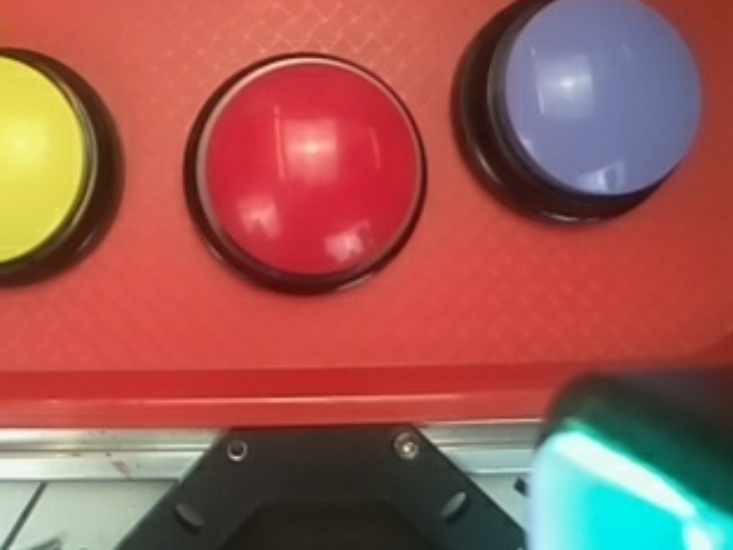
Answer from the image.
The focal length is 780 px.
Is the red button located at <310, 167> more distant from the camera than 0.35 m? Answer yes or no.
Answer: No.
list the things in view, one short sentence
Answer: A yellow button, a red button, a purple-blue button, a red tray, a black bracket with screws and a blurry teal-lit object.
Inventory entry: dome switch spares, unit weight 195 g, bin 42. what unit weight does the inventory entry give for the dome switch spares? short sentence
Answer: The unit weight is 195 g.
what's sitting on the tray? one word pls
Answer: Buttons
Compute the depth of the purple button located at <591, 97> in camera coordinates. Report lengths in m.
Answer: 0.270 m.
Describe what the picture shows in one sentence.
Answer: Three round domed buttons, yellow, red and purple-blue, sit in a row on a red tray, with a black bracket and a blurry teal-lit object at the bottom of the view.
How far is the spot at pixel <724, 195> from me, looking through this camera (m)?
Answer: 0.316 m.
